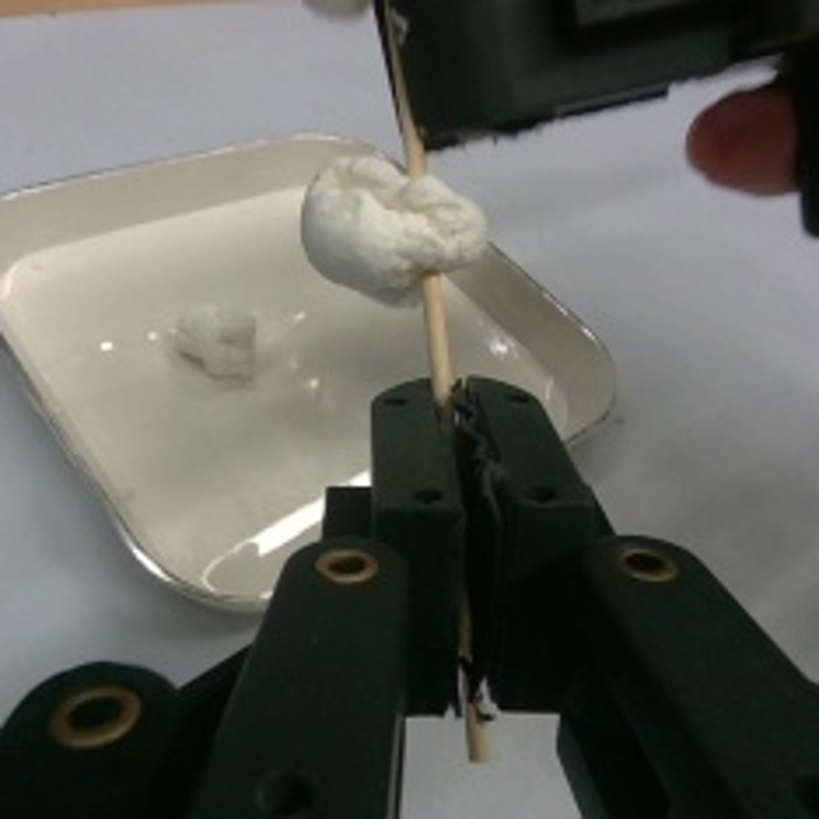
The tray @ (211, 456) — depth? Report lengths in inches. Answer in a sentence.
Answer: The camera sees the tray @ (211, 456) at a depth of 7.7 in.
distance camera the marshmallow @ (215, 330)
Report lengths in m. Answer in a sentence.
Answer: In camera coordinates, the marshmallow @ (215, 330) has a depth of 0.224 m.
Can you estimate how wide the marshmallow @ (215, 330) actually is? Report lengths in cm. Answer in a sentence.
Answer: To grasp the marshmallow @ (215, 330), the gripper must open about 2.2 cm.
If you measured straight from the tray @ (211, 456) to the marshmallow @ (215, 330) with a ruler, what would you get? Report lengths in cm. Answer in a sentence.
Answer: Taking depth into account, the tray @ (211, 456) and the marshmallow @ (215, 330) are 4.5 cm apart.
